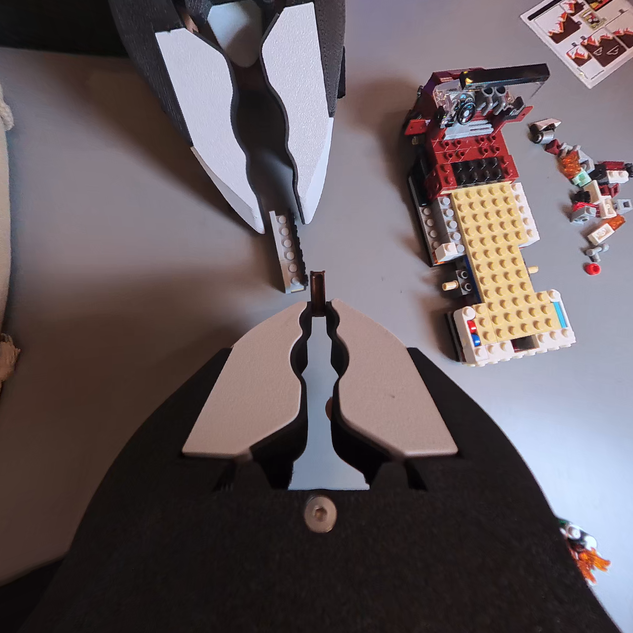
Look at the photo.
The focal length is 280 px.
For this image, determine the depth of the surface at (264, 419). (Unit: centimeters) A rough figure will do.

Depth: 7 cm.

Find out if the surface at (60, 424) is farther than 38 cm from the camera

No.

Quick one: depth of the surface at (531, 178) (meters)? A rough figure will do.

It's 0.20 m away.

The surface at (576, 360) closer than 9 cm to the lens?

No.

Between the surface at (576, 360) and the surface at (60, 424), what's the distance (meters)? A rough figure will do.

Just about 0.32 m.

